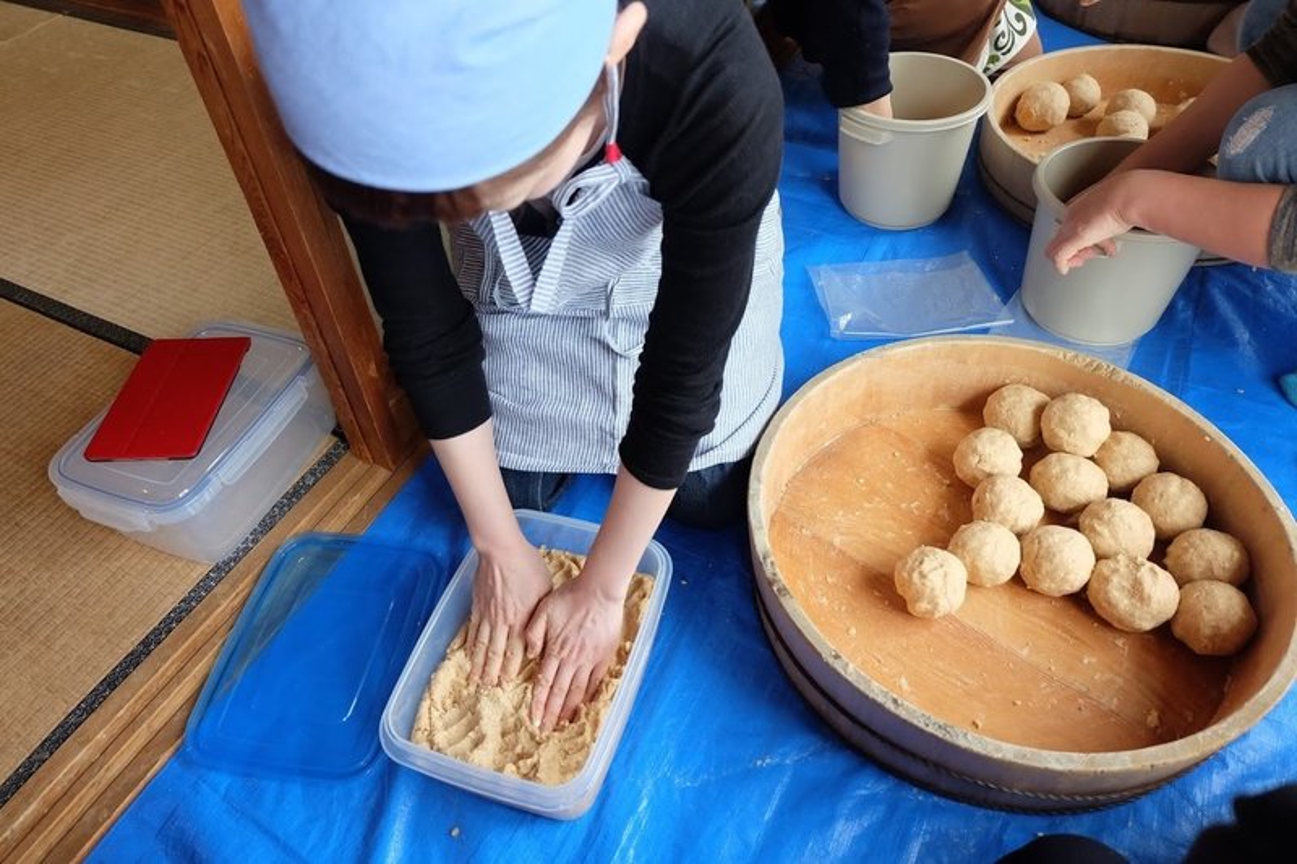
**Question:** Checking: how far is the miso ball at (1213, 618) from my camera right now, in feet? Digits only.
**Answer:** 4.0

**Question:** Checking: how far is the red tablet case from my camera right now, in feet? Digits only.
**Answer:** 4.7

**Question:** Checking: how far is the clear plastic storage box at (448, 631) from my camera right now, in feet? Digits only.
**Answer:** 4.3

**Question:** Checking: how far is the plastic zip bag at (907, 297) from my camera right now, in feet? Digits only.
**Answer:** 5.6

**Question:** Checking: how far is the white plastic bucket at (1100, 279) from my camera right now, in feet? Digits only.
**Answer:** 4.9

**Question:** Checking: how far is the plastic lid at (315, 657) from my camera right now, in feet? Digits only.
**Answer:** 4.4

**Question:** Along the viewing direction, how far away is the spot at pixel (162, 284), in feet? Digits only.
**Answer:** 5.8

